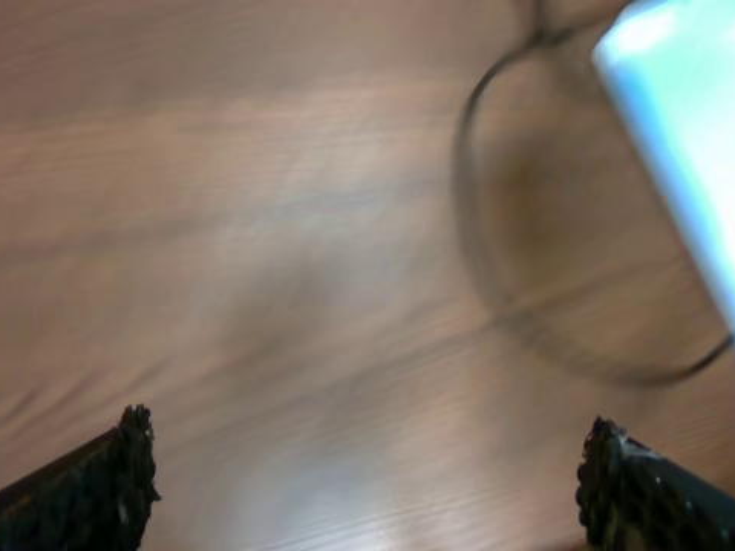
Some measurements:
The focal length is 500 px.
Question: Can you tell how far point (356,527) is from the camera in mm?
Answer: Roughly 350 mm.

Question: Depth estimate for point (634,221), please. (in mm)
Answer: Roughly 385 mm.

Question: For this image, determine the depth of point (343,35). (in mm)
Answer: Roughly 353 mm.

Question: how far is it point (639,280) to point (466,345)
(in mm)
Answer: Roughly 150 mm.

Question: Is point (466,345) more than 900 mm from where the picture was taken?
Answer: No.

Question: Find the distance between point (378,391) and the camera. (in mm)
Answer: Roughly 354 mm.

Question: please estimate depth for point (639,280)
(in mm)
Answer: Roughly 385 mm.

